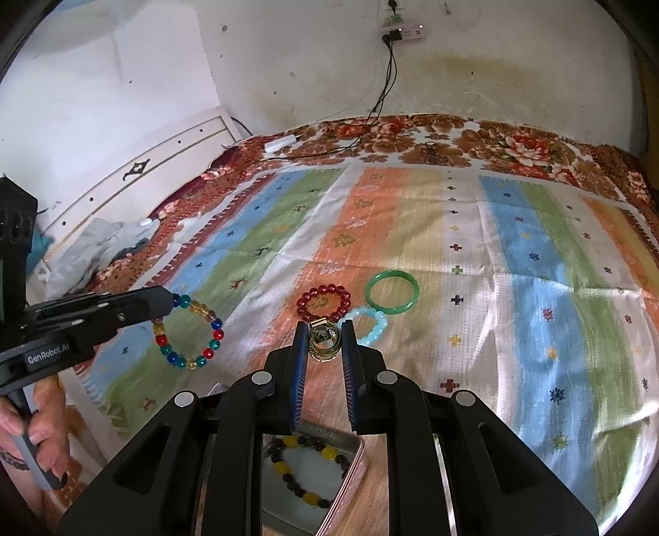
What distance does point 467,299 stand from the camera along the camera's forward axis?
284mm

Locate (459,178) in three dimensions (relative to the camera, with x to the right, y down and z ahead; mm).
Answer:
(326, -227, 539)

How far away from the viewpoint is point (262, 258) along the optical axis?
437 millimetres

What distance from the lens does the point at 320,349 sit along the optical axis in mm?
114

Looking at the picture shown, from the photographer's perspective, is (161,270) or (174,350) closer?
(174,350)

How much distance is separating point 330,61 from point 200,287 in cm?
98.2

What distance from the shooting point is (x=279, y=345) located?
0.299 meters

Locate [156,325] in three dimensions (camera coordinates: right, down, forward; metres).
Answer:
(-0.106, 0.034, 0.128)

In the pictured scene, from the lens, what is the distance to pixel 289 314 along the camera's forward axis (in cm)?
33.3

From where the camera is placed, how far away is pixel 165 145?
838 millimetres

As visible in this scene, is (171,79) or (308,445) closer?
(308,445)

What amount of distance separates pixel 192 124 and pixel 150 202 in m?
0.450

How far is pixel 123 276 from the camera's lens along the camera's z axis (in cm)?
48.3

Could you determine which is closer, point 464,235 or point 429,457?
point 429,457

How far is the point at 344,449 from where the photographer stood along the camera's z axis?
183mm

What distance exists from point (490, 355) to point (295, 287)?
27.6cm

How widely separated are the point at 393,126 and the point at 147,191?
999 mm

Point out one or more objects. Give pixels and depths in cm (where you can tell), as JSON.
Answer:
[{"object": "small gold ornament", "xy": [324, 343], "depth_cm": 11.5}, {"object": "striped cloth", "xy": [515, 256], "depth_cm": 31.6}, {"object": "pale blue bead bracelet", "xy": [369, 326]}, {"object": "red bead bracelet", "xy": [324, 304]}, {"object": "yellow-and-dark bead bracelet", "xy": [307, 470]}, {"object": "green bangle", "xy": [392, 292]}]
